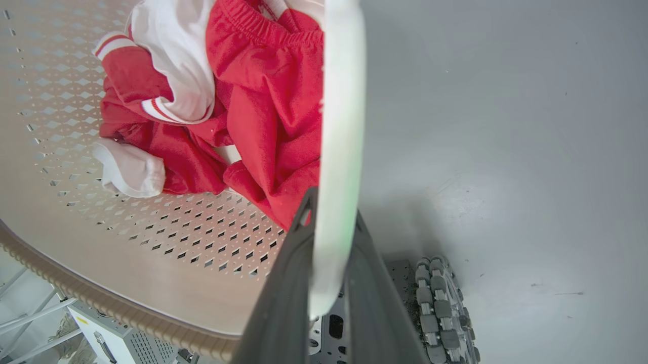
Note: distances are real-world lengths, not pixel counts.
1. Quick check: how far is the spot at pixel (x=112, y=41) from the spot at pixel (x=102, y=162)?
About 11.1 centimeters.
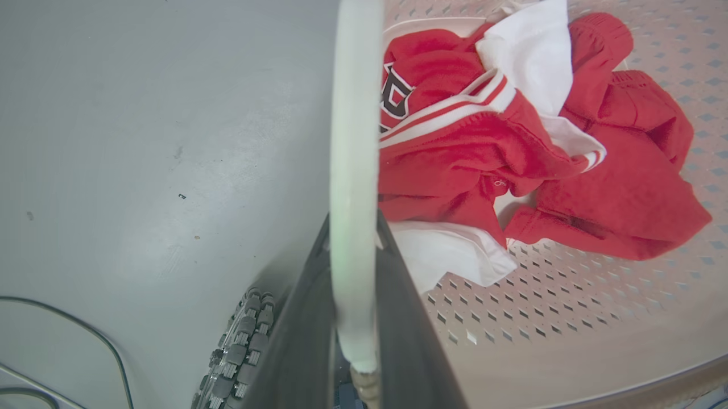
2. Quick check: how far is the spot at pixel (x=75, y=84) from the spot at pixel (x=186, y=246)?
About 28.3 centimeters.
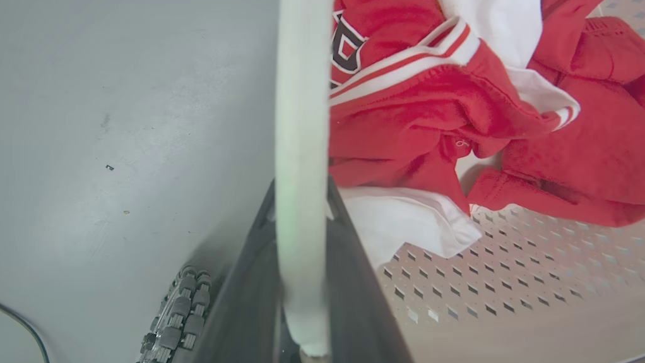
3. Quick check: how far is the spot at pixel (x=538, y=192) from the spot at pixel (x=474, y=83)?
About 12.1 centimeters.
